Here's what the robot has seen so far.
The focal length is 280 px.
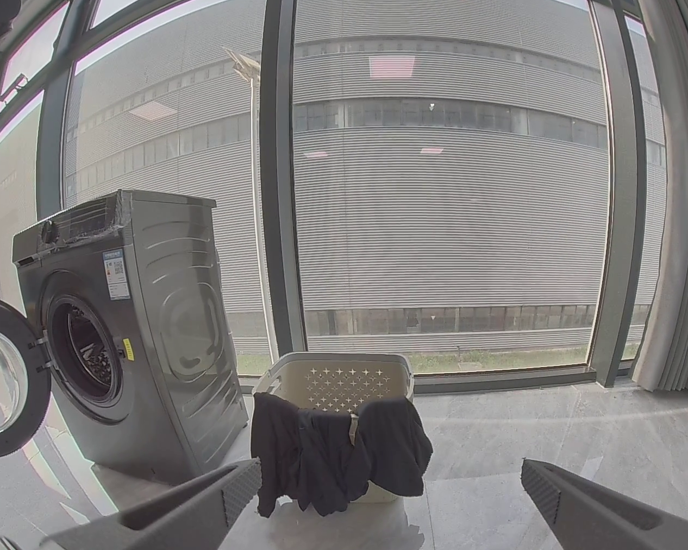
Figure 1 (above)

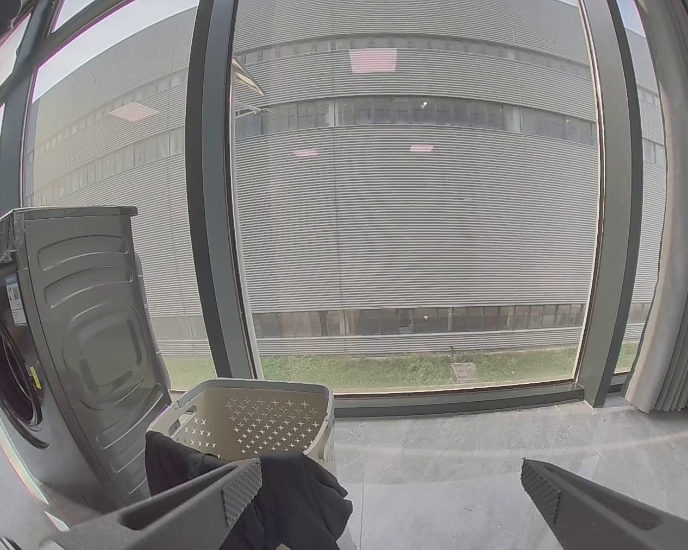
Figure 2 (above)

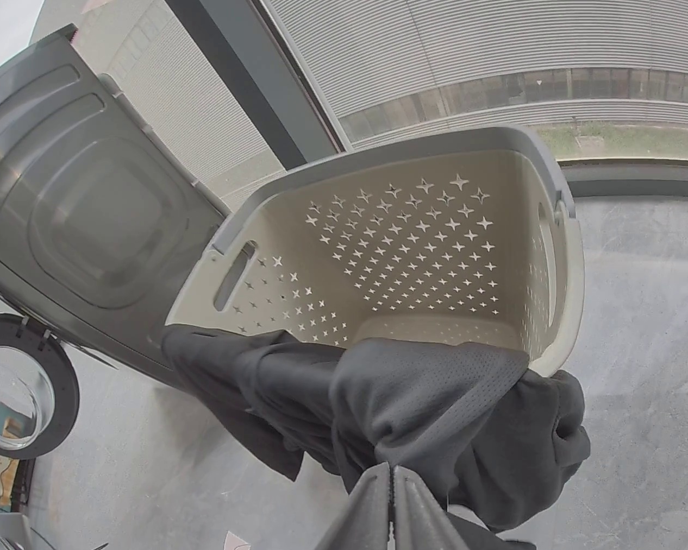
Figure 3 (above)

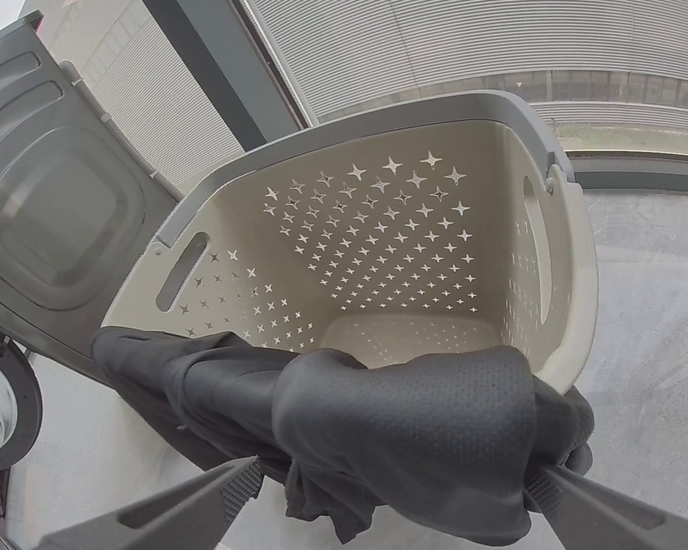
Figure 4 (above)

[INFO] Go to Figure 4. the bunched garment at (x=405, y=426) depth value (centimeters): 7.1
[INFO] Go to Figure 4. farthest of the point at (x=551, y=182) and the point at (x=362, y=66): point at (x=362, y=66)
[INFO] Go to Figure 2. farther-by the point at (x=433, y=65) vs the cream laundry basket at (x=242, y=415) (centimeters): 16.9
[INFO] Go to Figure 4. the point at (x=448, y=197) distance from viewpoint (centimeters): 28.3
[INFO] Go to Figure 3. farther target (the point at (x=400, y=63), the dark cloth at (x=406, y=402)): point at (x=400, y=63)
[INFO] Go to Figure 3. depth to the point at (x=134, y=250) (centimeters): 47.2
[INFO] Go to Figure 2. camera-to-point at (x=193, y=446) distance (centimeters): 59.2
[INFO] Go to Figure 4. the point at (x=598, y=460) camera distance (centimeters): 22.8
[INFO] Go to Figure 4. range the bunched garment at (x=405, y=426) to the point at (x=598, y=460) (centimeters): 40.4
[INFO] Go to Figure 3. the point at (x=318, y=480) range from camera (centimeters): 44.0
